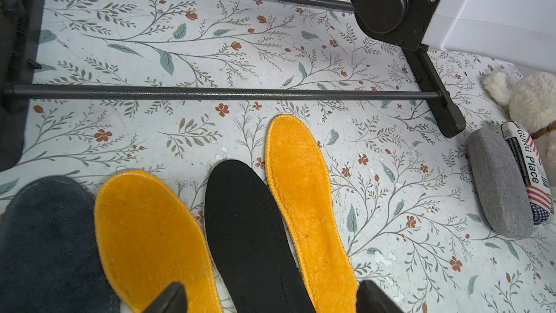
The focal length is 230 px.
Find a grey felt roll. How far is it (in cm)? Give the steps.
Pixel: (498, 180)
Edge pixels: (476, 190), (522, 177)
Span in pixels = sqrt((522 - 476)^2 + (190 - 177)^2) = 48 px
Real span ≈ 6.7 cm
Distance = focal length * real span / span in pixels = 230 * 6.7 / 48 = 32.1 cm
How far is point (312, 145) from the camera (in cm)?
29.5
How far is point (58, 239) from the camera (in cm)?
19.1
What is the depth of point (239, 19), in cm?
35.1
